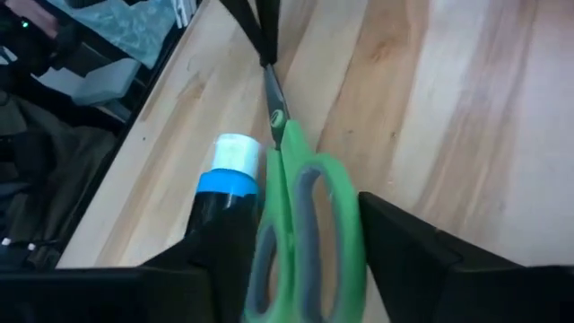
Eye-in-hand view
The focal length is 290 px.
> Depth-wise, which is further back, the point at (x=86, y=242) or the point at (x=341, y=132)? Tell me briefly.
The point at (x=86, y=242), by depth.
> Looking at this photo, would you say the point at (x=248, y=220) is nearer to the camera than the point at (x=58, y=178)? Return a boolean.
True
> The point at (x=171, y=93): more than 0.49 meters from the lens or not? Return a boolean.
False
